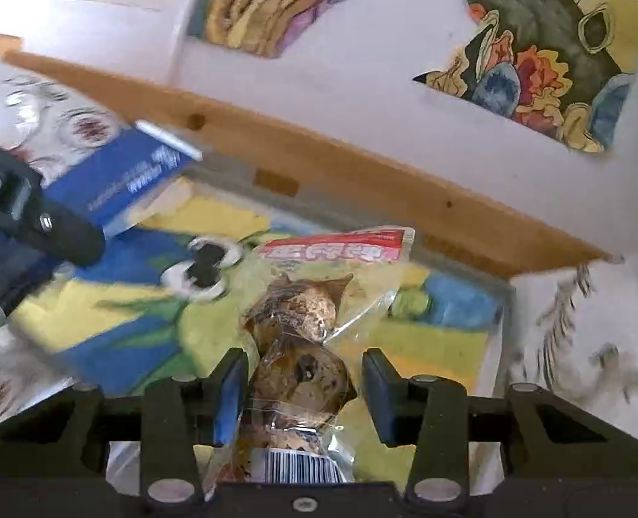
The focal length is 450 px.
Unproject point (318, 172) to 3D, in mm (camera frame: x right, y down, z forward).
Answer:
(-1, -89, 462)

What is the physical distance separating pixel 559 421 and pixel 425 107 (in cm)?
45.7

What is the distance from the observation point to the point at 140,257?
14.56 inches

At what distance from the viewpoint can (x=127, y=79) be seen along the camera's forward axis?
482mm

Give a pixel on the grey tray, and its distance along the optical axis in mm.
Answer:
(498, 318), 354 mm

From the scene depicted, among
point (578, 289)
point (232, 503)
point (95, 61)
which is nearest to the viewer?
point (232, 503)

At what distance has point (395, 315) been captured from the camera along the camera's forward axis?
0.36m

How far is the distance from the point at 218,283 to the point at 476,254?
25.5 centimetres

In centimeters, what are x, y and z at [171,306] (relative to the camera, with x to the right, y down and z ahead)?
(-11.2, 3.6, 33.1)

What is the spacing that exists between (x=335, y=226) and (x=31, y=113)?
0.33 meters

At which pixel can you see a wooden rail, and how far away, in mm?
(361,172), 450 mm

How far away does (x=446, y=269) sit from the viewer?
0.38 m

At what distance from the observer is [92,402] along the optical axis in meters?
0.08

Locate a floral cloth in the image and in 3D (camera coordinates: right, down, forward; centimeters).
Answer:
[623,354], at (20.7, 6.6, 25.4)

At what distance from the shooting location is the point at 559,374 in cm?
28.7

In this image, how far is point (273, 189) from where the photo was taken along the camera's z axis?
479 millimetres

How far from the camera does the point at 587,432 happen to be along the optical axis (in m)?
0.07

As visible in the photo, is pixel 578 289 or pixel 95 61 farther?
pixel 95 61

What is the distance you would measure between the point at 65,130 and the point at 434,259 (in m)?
0.38

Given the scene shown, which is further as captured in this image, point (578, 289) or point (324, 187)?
point (324, 187)
